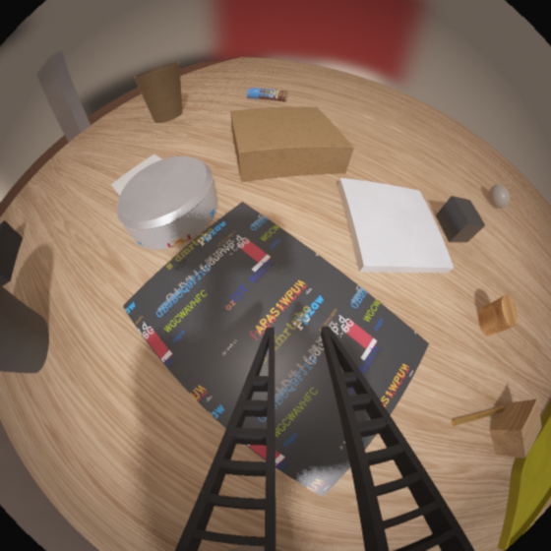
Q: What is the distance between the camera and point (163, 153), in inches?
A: 8.8 in.
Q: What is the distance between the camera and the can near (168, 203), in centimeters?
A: The can near (168, 203) sits about 13.9 cm away.
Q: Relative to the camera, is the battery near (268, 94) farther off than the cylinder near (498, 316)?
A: yes
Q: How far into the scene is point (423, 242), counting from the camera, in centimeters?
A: Estimated at 16.5 cm.
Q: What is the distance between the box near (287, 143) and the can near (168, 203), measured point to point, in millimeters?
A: 115 mm or so.
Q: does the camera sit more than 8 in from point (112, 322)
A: no
